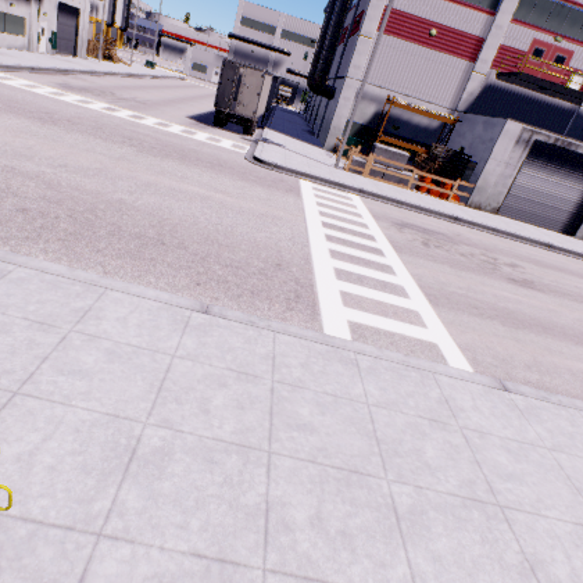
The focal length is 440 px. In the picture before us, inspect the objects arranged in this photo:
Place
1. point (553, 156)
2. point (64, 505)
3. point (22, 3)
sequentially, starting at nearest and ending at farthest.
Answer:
point (64, 505), point (553, 156), point (22, 3)

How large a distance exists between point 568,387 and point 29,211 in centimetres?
1122

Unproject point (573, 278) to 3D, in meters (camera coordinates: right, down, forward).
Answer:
(11.20, -0.49, 18.45)

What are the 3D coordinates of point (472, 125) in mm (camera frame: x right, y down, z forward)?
(11304, -10406, 29058)

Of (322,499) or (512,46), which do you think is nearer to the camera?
(322,499)

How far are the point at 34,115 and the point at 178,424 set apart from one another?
1711 cm

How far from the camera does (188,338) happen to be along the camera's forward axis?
235 inches

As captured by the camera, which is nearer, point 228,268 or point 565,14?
point 228,268

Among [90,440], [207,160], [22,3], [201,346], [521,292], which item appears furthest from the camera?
[22,3]

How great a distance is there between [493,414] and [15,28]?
4556 cm

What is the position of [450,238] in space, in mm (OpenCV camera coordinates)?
(6407, -2146, 18594)

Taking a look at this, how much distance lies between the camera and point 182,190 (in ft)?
44.0

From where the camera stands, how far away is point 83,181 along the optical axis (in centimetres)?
1151

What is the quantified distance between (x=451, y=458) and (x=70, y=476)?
4205mm

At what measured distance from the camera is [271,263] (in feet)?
33.4

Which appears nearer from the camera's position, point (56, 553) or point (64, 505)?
point (56, 553)

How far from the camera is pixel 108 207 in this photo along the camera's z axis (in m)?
10.3

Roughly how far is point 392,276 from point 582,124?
29261mm

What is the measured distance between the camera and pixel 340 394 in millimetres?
5877

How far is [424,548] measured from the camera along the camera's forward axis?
4.09 metres

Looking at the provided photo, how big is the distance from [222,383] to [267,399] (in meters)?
0.57

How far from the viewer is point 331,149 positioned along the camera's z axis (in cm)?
3276

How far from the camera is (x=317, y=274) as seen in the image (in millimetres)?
10404
